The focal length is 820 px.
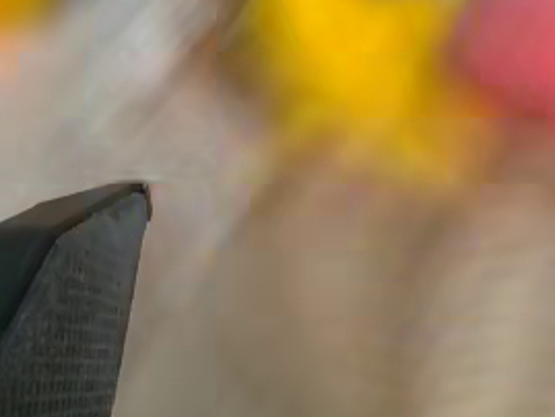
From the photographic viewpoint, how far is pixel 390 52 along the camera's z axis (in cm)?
23.8

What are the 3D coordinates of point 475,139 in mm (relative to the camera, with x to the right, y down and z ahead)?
(52, -18, 208)

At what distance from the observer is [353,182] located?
15.1 cm

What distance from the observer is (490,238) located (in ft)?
0.482

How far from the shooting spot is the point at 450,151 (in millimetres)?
212

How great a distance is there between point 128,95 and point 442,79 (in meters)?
0.091

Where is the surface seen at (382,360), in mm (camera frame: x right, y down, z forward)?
(22, 32, 172)

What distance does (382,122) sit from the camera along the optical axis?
0.735 ft

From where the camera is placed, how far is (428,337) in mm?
165

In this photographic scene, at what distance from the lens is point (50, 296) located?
0.074 m

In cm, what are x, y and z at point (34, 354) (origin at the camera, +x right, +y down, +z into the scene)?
(-2.0, 1.2, 7.0)

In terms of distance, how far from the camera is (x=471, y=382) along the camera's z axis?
17.5 centimetres

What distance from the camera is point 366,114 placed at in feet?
0.743

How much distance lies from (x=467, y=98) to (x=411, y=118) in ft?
0.061
